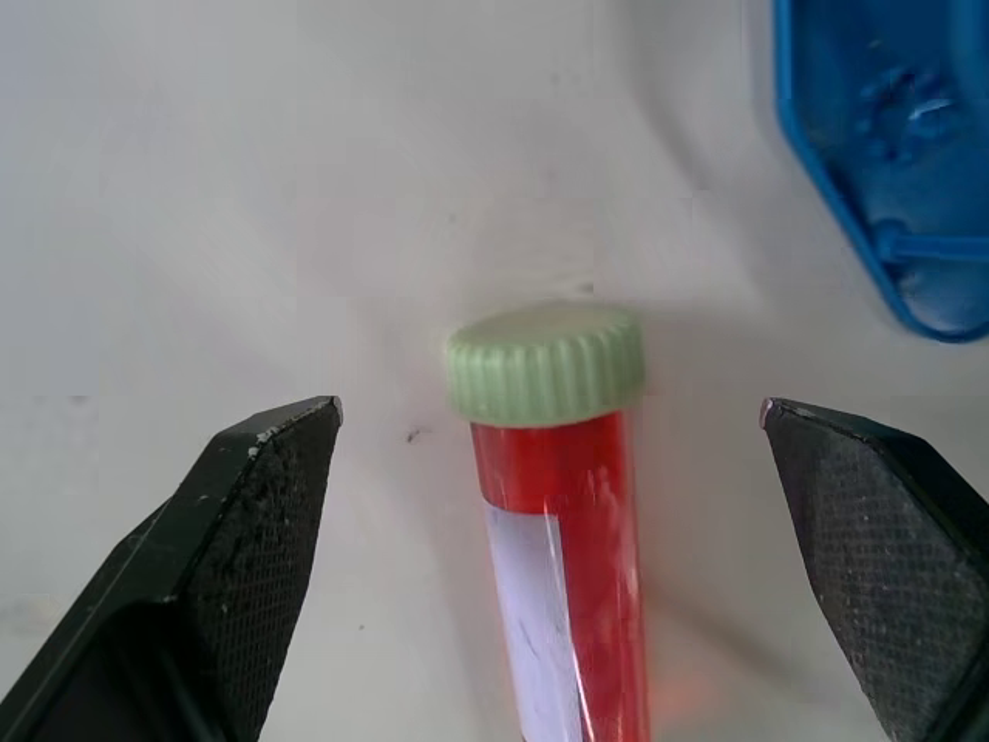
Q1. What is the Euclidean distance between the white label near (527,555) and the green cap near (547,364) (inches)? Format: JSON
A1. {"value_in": 1.4}

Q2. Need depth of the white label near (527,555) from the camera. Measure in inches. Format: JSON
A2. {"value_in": 4.3}

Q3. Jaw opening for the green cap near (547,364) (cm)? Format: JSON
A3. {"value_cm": 3.5}

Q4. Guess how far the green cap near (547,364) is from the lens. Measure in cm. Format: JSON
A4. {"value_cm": 9.8}

